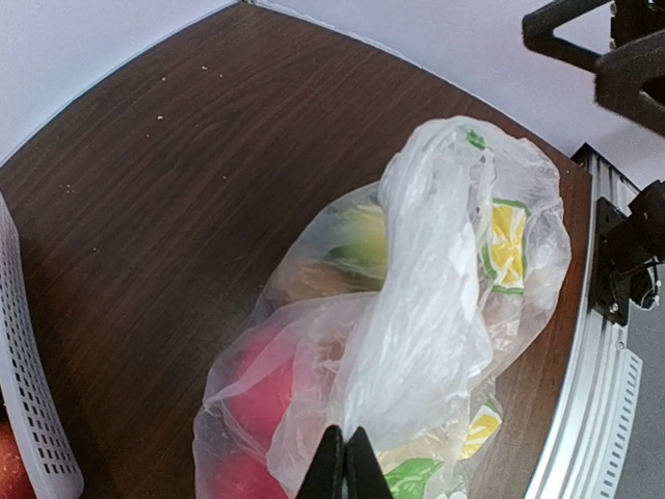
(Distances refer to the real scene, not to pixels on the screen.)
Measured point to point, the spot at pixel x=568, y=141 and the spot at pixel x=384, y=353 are sixty centimetres apart.
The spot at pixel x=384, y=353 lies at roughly nine centimetres from the camera.
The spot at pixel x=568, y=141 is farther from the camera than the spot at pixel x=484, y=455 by twenty-four centimetres.
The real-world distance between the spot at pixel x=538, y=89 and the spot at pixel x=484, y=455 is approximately fifty-two centimetres.
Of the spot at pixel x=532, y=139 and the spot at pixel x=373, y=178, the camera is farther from the spot at pixel x=532, y=139.
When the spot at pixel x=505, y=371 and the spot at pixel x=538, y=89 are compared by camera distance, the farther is the spot at pixel x=538, y=89.
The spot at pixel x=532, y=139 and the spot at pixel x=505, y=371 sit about thirty-six centimetres from each other.
